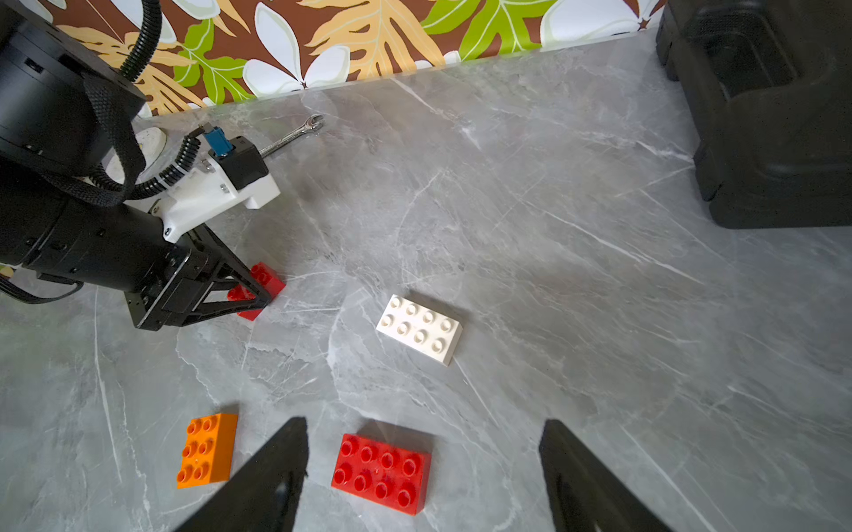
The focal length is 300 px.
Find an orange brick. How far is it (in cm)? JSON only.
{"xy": [208, 451], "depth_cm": 24.6}
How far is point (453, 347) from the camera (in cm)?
23.9
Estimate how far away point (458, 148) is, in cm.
34.1
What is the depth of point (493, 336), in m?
0.241
